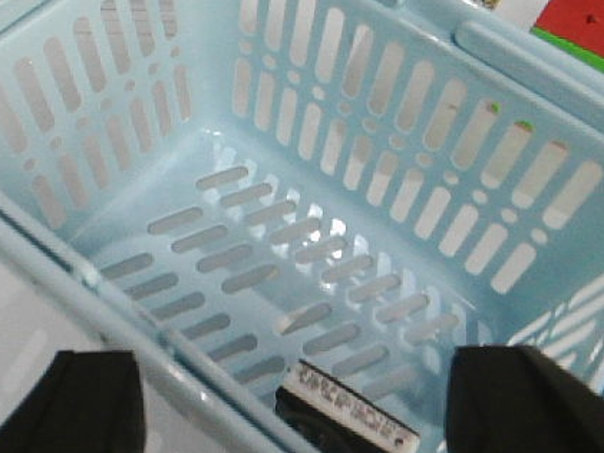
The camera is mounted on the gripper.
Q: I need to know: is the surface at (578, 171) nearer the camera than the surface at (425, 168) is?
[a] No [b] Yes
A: b
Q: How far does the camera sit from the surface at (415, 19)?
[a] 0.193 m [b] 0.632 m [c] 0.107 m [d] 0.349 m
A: d
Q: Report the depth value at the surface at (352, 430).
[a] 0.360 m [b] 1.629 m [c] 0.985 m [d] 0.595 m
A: a
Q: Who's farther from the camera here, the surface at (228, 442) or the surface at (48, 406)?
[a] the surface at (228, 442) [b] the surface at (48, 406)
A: a
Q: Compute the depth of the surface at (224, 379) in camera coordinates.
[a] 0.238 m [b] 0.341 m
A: a
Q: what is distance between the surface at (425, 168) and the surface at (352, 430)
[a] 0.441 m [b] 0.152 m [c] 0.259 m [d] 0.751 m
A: b
